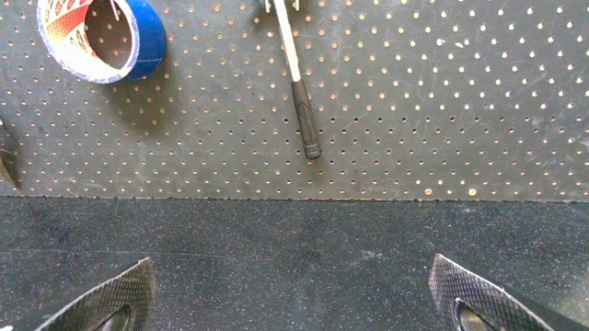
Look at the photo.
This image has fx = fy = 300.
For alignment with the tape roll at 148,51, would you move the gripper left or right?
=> left
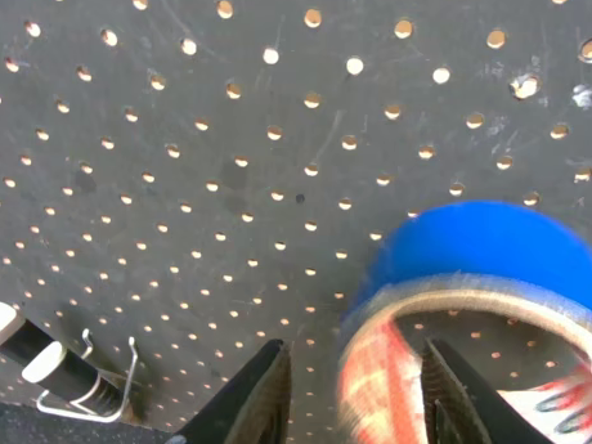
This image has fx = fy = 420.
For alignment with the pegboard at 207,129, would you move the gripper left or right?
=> left
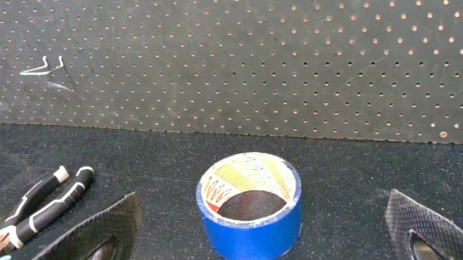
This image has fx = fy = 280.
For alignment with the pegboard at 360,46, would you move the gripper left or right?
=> right
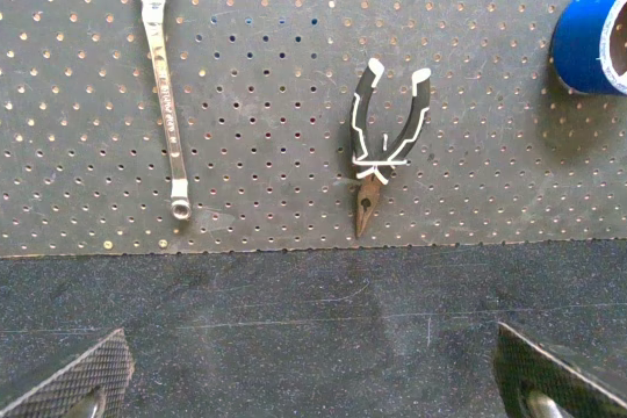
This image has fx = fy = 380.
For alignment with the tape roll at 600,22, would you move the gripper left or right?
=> right
